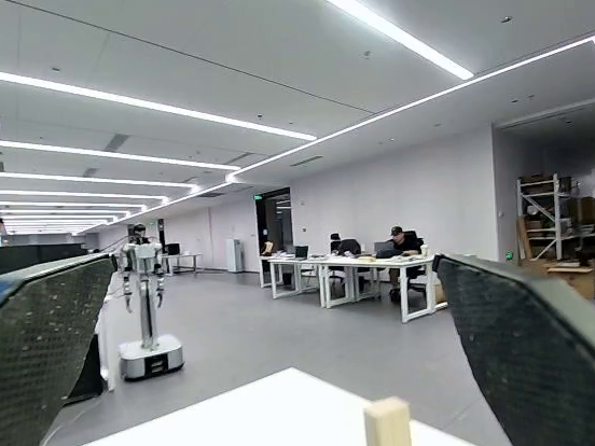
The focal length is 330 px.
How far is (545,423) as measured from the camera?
0.06m

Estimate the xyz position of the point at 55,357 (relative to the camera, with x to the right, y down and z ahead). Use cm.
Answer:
(-5.5, 3.0, 6.9)

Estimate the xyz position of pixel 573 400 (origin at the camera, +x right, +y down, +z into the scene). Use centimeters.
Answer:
(4.5, 2.9, 5.4)

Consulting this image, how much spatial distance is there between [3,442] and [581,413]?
0.10 meters

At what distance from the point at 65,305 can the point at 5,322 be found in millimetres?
18

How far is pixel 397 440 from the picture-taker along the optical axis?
245 mm

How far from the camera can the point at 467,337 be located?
85 mm

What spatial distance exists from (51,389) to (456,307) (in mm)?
101

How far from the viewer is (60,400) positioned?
0.07 meters

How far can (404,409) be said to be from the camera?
253 millimetres

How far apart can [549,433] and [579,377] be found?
0.047 feet

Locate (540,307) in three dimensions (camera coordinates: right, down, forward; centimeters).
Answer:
(4.4, 1.5, 6.1)

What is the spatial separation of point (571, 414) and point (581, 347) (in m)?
0.01

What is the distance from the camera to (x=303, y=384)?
30.52 inches

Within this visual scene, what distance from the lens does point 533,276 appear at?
0.222ft

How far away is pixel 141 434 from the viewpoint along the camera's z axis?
0.59 metres

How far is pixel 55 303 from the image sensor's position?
69 mm
